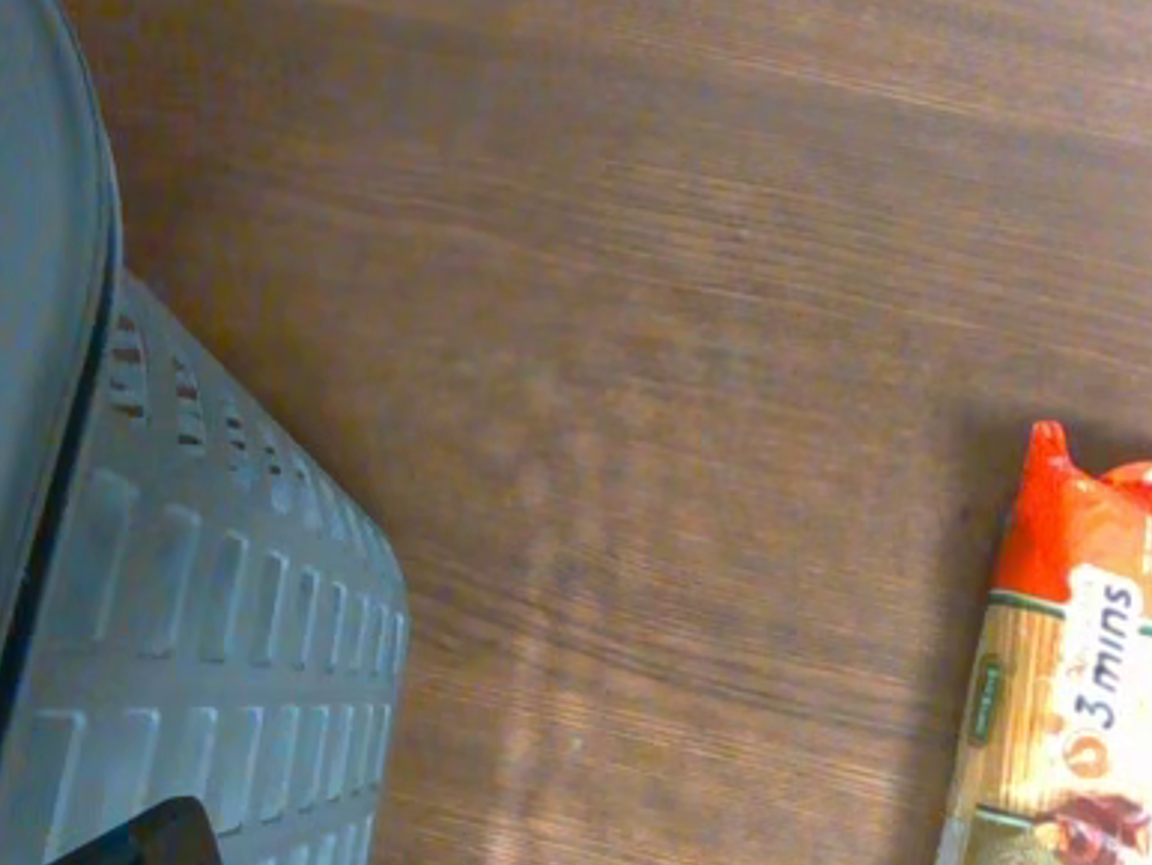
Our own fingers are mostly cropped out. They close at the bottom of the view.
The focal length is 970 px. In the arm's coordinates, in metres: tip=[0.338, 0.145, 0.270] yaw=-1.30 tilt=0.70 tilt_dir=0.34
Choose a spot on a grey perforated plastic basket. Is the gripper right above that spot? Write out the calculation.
Grey perforated plastic basket: pixel (82, 624)
Spot straight below the gripper: (742, 772)
Gap right in the picture ≈ -0.098 m
Gap up in the picture ≈ 0.027 m
Picture right, in the arm's axes = (cos(yaw), sin(yaw)) = (cos(-1.30), sin(-1.30)) = (0.267, -0.964)
Picture up, in the arm's axes = (-sin(yaw), cos(yaw)) = (0.964, 0.267)
Move = gap right * picture right + gap up * picture up = -0.098 * (0.267, -0.964) + 0.027 * (0.964, 0.267) = (0.000, 0.102) m
Target = tip + move = (0.338, 0.145) + (0.000, 0.102) = (0.338, 0.247) m
Length of the move = sqrt(0.000^2 + 0.102^2) = 0.102 m
Lined up (within 0.02 m)? 0.102 >= 0.02, so no
